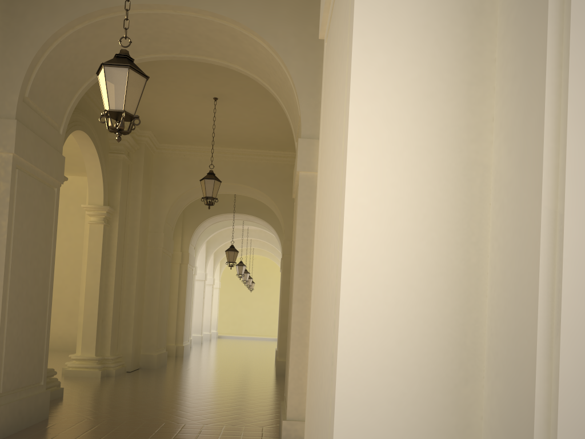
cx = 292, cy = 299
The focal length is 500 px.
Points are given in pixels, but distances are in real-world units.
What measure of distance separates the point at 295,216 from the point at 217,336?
96.5 feet

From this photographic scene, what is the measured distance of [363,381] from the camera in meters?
1.84

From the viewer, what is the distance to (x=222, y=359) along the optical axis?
748 inches

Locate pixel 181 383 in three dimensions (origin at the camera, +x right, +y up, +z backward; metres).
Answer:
(-2.66, -2.02, -12.02)

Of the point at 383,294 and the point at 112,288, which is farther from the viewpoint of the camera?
the point at 112,288

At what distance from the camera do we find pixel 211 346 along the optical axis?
2637cm

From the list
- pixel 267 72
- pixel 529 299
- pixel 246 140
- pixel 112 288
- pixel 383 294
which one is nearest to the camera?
pixel 529 299

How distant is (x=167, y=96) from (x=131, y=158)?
287 cm

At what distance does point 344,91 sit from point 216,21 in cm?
553

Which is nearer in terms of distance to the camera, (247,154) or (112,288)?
(112,288)

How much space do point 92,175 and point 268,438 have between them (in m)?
8.63

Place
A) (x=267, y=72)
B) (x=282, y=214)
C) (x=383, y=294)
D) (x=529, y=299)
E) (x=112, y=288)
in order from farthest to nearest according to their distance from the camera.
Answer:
(x=282, y=214)
(x=112, y=288)
(x=267, y=72)
(x=383, y=294)
(x=529, y=299)

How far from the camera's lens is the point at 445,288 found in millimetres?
1860

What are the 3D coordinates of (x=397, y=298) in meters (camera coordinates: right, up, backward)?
(0.39, 0.00, -1.85)

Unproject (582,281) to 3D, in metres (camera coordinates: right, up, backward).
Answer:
(0.85, 0.05, -1.47)

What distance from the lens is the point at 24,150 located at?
21.2ft

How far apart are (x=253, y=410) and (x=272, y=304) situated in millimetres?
32452

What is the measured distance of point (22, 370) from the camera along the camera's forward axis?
681cm

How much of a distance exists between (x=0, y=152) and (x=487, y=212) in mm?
6369

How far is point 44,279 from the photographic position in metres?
7.33

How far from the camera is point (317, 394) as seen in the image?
2.50 metres

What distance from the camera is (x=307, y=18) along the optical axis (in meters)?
6.48

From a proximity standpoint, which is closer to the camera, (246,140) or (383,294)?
(383,294)
